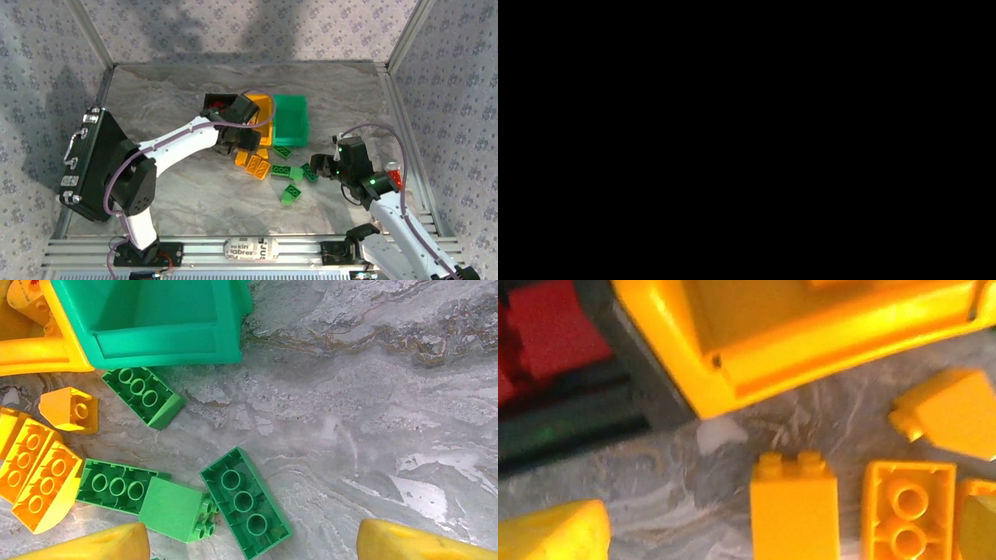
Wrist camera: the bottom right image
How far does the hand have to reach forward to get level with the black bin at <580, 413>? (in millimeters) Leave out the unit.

56

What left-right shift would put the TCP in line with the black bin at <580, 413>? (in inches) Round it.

3 left

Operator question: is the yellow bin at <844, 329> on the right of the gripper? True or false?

true

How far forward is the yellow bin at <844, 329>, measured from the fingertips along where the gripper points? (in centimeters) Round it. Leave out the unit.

7

